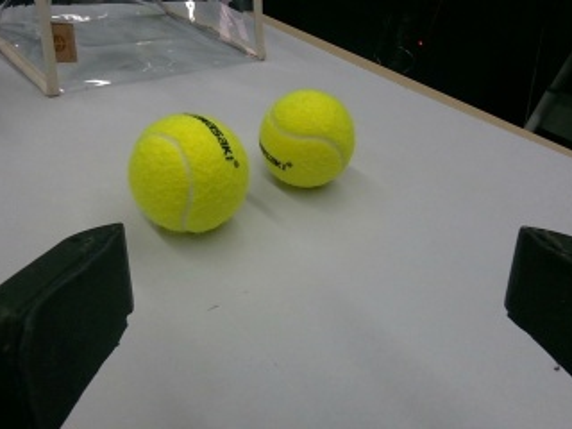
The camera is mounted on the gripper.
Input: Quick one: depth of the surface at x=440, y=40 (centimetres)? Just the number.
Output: 179.4
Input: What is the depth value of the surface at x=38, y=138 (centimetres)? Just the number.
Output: 28.3
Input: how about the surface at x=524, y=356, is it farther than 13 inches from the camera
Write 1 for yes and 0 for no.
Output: 0
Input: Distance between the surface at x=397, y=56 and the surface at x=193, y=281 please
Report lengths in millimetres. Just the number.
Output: 1969
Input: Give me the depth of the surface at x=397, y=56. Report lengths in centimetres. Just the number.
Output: 189.8
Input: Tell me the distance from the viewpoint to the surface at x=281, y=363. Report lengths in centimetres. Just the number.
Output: 17.8
